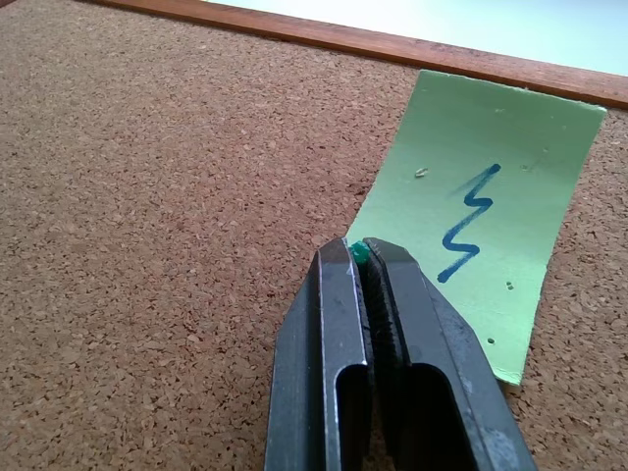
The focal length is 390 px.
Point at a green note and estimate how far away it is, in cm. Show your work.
Location: (472, 190)
Endpoints: (372, 187), (553, 244)
Span in pixels = √((553 − 372)² + (244 − 187)²) = 190 px
Actual span ≈ 5.1 cm
Distance = focal length × actual span / span in pixels = 390 × 5.1 / 190 = 10.5 cm
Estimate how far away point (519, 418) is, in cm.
8.0
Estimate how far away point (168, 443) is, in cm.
8.1
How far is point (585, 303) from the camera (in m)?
0.094
